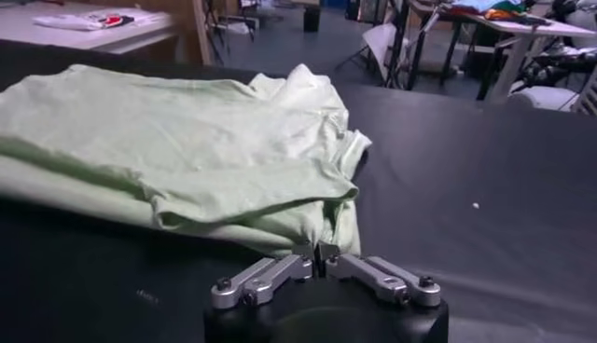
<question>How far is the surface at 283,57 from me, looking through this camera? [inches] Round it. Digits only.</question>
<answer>142</answer>
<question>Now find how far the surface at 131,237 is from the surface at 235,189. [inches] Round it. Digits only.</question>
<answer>4</answer>
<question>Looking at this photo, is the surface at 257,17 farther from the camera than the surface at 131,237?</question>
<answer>Yes</answer>
